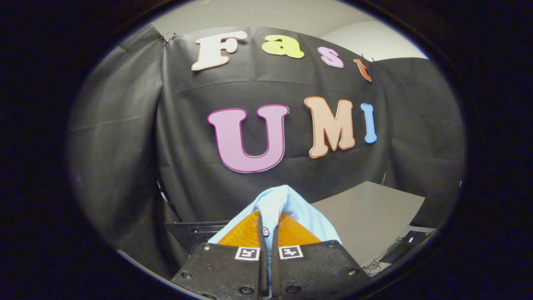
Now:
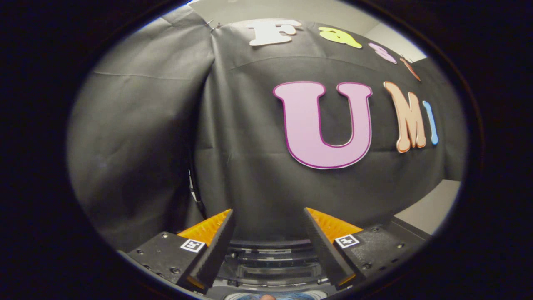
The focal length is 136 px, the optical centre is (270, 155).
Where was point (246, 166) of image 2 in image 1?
[195, 175]
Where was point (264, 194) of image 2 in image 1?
[209, 192]
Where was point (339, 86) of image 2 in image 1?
[258, 110]
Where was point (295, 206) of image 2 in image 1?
[232, 199]
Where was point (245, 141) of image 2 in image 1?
[191, 157]
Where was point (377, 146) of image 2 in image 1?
[293, 153]
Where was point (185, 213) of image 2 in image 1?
[162, 210]
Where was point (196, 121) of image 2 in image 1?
[156, 145]
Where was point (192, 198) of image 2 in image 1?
[164, 200]
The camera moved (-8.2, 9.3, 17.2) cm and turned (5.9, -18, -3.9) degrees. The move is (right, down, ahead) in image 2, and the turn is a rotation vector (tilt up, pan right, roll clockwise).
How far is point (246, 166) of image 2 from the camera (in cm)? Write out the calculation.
Same point in image 1: (195, 175)
Lens distortion: too large to triangulate
Depth ≈ 38.1 cm
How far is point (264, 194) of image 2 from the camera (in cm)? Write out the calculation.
Same point in image 1: (209, 192)
Lens distortion: too large to triangulate
Depth ≈ 38.0 cm
